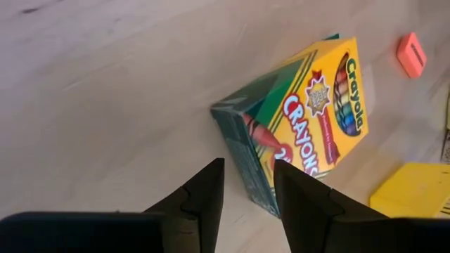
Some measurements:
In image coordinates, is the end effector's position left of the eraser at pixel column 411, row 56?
Yep
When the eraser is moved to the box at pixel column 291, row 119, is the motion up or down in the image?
Down
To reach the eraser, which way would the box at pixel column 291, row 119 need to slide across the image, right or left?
Right
